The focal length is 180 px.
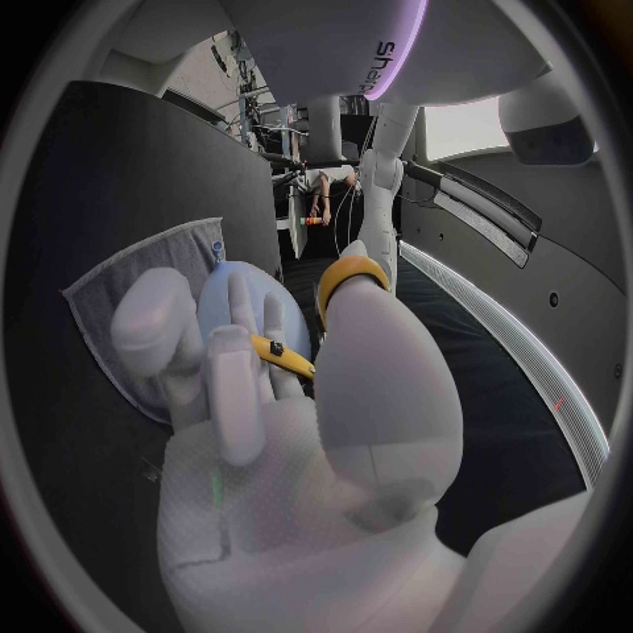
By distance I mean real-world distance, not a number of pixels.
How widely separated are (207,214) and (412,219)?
283.6cm

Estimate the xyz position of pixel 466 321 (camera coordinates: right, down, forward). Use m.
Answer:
(1.414, 0.047, 1.273)

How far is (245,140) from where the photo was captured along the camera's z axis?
1.035 meters

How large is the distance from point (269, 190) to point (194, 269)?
49.8 centimetres

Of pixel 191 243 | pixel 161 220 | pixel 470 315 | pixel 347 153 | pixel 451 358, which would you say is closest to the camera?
pixel 161 220

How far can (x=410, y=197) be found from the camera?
226.3 centimetres

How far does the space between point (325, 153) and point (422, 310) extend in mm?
1403

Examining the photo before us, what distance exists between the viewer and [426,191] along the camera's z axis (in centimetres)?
185.6

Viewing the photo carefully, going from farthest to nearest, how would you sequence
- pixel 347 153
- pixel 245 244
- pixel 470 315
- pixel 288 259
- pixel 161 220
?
pixel 288 259 > pixel 347 153 > pixel 470 315 > pixel 245 244 > pixel 161 220

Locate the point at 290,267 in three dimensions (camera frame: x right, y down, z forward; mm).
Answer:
(-357, -621, 2819)

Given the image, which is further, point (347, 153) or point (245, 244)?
point (347, 153)

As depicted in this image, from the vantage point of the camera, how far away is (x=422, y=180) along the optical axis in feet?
1.752

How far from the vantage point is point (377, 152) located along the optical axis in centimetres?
38.1

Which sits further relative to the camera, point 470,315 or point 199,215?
point 470,315

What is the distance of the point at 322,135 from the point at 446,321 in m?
1.636

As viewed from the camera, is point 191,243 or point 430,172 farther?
point 430,172

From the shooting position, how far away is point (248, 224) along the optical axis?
454 millimetres

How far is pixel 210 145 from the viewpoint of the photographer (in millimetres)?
263

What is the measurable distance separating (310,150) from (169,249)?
1.464 m

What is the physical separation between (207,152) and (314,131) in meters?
1.295

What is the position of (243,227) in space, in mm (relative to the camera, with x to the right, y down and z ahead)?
(-183, -184, 425)

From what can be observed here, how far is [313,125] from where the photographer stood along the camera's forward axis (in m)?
1.115

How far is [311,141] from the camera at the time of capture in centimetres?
118.9
